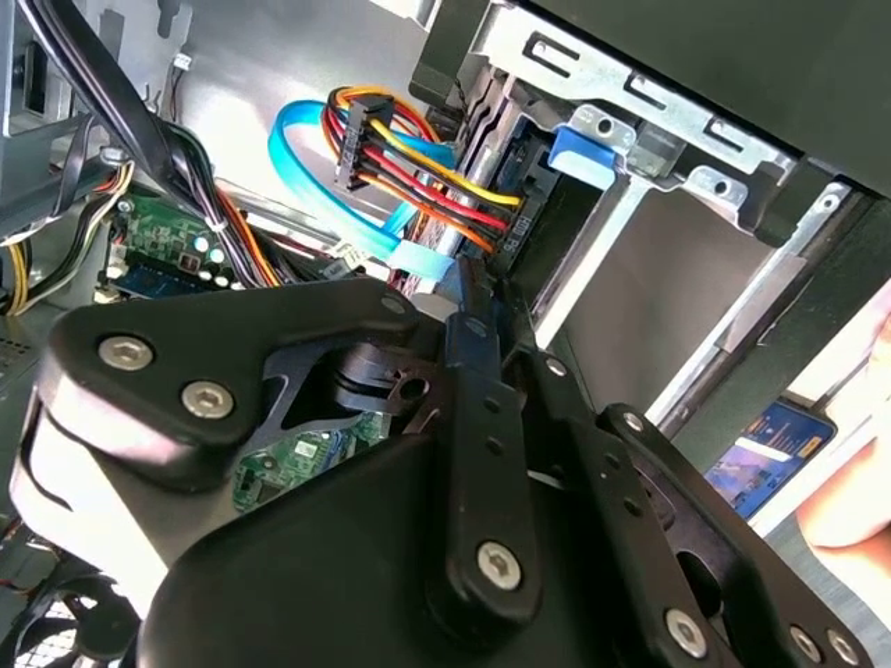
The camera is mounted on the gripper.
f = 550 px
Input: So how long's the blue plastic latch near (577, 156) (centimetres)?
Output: 1.6 cm.
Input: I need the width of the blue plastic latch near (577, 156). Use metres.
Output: 0.011 m.
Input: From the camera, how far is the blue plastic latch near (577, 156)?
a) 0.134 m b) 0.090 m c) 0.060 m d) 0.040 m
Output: a) 0.134 m
